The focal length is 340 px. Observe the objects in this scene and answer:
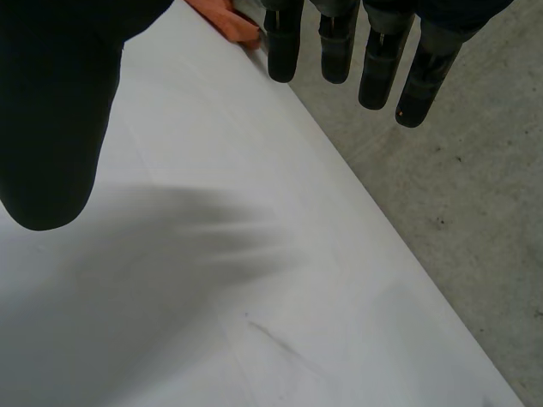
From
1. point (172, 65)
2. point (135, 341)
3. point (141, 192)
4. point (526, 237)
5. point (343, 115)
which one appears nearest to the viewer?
point (135, 341)

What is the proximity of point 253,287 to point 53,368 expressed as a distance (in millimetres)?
126

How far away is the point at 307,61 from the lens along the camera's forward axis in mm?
773

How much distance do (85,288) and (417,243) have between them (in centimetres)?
61.4

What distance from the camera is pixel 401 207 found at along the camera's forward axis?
0.66m

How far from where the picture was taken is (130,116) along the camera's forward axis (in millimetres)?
245

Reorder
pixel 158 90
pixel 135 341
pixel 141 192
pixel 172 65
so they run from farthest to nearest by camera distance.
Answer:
pixel 172 65, pixel 158 90, pixel 141 192, pixel 135 341

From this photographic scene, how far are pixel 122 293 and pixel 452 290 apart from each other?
0.61 metres

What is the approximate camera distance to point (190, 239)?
0.692 ft

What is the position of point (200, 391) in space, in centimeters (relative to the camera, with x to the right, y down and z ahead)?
(-3.2, 8.5, 15.3)

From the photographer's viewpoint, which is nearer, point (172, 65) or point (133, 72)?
point (133, 72)

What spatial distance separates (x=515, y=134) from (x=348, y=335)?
50.0 centimetres

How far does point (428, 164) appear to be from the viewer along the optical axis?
63.3cm

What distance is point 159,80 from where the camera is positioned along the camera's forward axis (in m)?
0.31

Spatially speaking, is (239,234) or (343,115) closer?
(239,234)

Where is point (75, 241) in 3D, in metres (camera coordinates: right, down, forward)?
(-0.090, 0.017, 0.154)

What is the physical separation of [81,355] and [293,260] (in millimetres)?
184

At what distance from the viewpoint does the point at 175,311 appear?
170 millimetres

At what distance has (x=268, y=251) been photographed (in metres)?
0.27

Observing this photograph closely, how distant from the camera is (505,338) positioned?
56.5 centimetres

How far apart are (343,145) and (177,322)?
0.62 meters

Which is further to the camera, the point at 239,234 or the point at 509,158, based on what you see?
the point at 509,158

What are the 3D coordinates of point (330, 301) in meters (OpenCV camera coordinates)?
(0.050, 0.083, 0.288)
